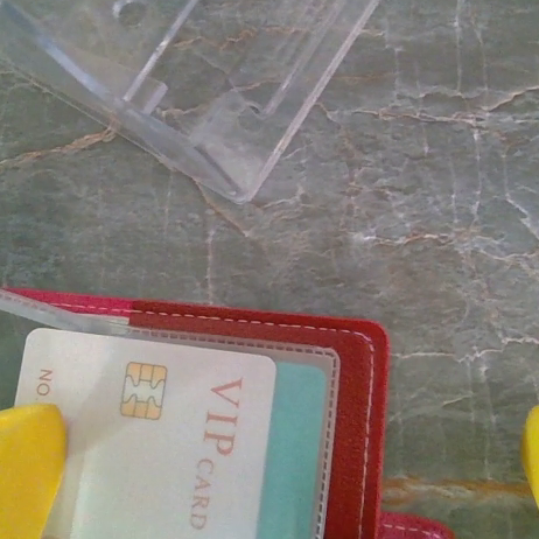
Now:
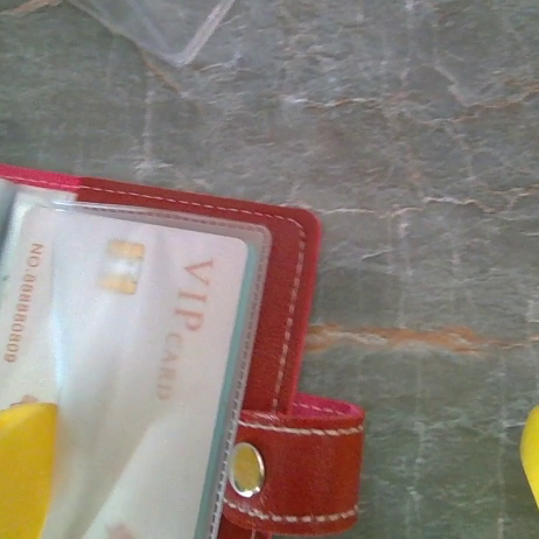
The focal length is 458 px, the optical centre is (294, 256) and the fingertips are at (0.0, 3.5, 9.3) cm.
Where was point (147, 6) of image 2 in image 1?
[204, 140]
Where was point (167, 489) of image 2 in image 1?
out of view
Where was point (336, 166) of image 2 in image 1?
[411, 307]
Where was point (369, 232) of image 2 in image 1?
[448, 377]
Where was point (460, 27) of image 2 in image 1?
[529, 157]
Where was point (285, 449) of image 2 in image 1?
out of view
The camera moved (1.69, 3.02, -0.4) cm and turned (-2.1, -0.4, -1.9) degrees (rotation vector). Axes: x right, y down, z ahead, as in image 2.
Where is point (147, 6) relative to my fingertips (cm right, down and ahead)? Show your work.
In image 1: (204, 140)
Lens distortion: small
Corrected for the turn = (204, 140) rotated by (2.1, 0.4, 1.9) degrees = (211, 119)
Shift in y = 119 − 6 = 113 px
Pixels from centre = 119 − 256 = -137 px
Depth = (focal length × move down − pixels from centre × move ahead) / shift = (458 × 3.02 − (-137) × (-0.4)) / 113 = (1383.16 − 54.8) / 113 = 1328.36 / 113 = 11.8 cm
Right of the camera = (x − centre x) × depth / focal length = (147 − 294) × 11.8 / 458 = -3.8 cm
Down from the camera = (y − centre y) × depth / focal length = (6 − 256) × 11.8 / 458 = -6.4 cm
Offset = (right, down, depth) − fingertips = (-3.8, -6.4, 11.8) − (0.0, 3.5, 9.3) = (-3.8, -9.9, 2.5) cm
Is that point where the fingertips would close? no
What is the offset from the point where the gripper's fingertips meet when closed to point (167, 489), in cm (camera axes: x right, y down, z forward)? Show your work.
In image 1: out of view, so can't triangulate
Estimated depth ≈ 9.0 cm
Right of the camera = (x − centre x) × depth / focal length = (167 − 294) × 9.0 / 458 = -2.5 cm
Down from the camera = (y − centre y) × depth / focal length = (489 − 256) × 9.0 / 458 = 4.6 cm
Offset = (right, down, depth) − fingertips = (-2.5, 4.6, 9.0) − (0.0, 3.5, 9.3) = (-2.5, 1.1, -0.3) cm
Is that point where the fingertips would close? maybe
